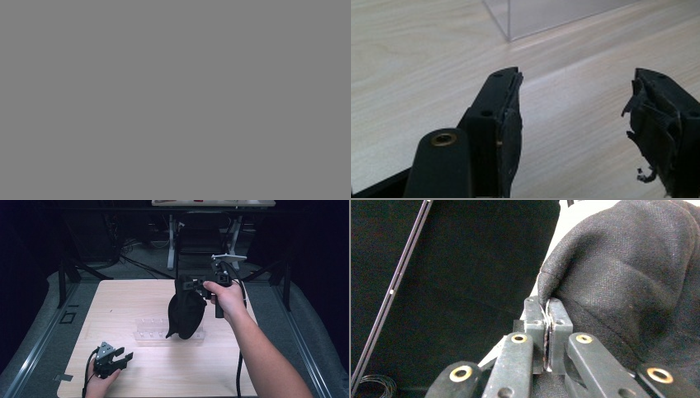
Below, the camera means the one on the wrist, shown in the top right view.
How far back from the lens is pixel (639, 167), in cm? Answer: 15.6 centimetres
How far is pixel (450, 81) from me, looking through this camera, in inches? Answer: 7.2 inches
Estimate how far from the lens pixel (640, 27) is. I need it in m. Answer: 0.212 metres
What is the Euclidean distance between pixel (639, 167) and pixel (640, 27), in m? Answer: 0.111 metres
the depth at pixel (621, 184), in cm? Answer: 15.2 centimetres
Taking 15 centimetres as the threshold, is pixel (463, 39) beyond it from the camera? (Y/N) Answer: Y
